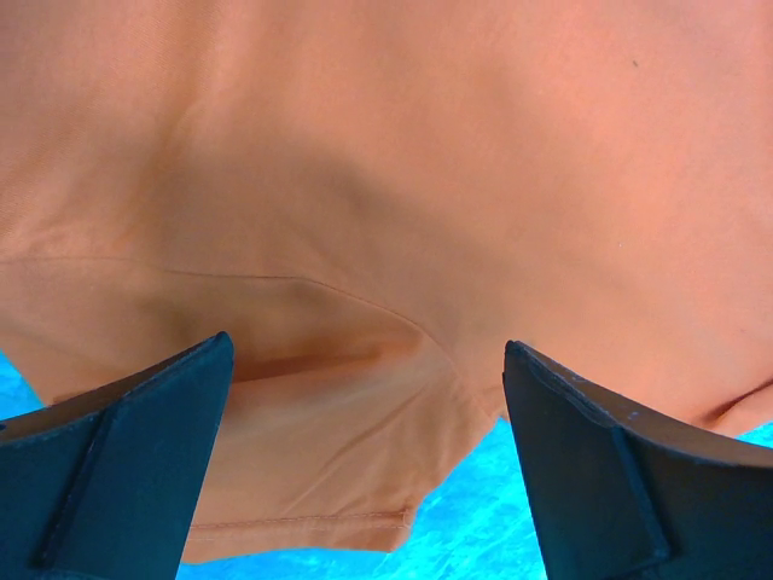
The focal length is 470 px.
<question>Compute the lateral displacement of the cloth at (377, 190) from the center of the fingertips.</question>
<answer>Right 0.3 cm</answer>
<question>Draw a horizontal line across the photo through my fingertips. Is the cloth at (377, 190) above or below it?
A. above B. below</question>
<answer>A</answer>
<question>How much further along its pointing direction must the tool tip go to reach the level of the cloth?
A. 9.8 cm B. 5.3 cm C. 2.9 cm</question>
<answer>B</answer>
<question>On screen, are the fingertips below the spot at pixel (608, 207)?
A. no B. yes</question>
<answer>B</answer>
